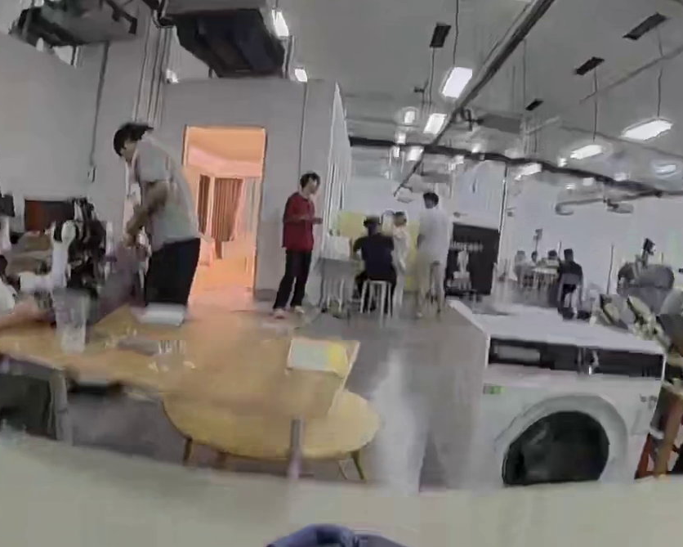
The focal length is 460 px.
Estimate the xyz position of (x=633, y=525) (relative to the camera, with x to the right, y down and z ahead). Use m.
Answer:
(0.586, 0.477, 0.710)

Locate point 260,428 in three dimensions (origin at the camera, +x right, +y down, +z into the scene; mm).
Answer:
(-262, 492, 1414)

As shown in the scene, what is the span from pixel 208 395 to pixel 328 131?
5.579 metres

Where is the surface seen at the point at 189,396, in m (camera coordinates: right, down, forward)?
(-0.298, 0.236, 0.858)

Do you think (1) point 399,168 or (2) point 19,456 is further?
(1) point 399,168

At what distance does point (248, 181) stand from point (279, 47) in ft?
5.965

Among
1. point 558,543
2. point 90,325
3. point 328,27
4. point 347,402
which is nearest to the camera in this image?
point 558,543

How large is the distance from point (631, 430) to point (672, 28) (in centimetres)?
773.1

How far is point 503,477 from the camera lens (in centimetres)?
118.3

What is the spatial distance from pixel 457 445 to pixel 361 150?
719.5 cm

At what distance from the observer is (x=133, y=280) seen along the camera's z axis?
1.450 metres

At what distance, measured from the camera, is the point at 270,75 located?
590.8cm

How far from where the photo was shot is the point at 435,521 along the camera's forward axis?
744mm

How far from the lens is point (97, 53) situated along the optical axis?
5.111 meters

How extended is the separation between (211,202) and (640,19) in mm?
7181

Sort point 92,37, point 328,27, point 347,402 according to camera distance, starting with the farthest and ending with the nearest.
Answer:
point 328,27 → point 92,37 → point 347,402

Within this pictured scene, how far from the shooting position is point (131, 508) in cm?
66.9

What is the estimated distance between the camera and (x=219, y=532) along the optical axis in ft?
2.137

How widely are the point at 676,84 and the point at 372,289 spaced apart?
5.890 metres

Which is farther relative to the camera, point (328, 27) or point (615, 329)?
point (328, 27)

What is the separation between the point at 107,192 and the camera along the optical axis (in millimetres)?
5315

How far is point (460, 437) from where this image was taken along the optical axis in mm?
1237
